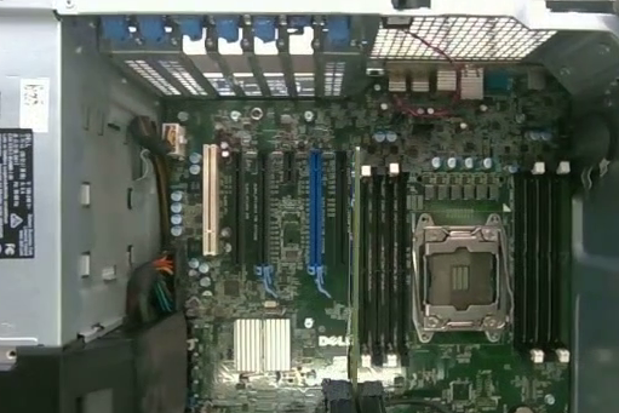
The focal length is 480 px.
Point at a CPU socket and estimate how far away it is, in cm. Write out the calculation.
Position in the image: (460, 291)
Endpoints: (461, 227), (461, 330)
Apparent size = 330 − 227 = 103 px
True size ≈ 8.2 cm
Depth = focal length × true size / apparent size = 480 × 8.2 / 103 = 38.2 cm
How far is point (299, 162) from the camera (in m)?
0.381
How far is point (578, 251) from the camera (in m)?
0.380
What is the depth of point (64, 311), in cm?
23.8
